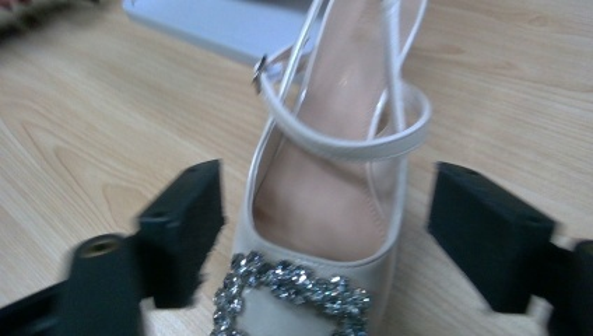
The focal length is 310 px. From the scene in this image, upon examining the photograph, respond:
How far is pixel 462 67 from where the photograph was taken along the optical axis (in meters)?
0.22

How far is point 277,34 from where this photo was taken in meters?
0.25

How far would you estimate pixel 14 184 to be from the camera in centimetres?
20.2

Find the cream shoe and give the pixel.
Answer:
(329, 182)

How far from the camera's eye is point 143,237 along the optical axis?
0.06 m

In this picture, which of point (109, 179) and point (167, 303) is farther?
point (109, 179)

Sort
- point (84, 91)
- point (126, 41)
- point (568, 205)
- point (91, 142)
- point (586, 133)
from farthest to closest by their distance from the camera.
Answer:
1. point (126, 41)
2. point (84, 91)
3. point (91, 142)
4. point (586, 133)
5. point (568, 205)

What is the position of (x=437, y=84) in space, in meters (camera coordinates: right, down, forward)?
(0.098, -0.058, 0.211)

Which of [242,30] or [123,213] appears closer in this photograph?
[123,213]

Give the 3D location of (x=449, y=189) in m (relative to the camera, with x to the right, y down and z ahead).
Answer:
(0.044, 0.006, 0.087)

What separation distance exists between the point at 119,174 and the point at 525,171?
0.808 ft

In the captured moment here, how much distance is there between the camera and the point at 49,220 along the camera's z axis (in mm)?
184

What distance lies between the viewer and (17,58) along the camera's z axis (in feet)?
0.92

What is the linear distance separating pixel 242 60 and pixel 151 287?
207 mm

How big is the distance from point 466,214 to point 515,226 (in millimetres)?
16

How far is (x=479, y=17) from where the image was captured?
0.801 ft

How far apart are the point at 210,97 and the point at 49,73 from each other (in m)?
0.16

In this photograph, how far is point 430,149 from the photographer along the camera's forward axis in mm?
184
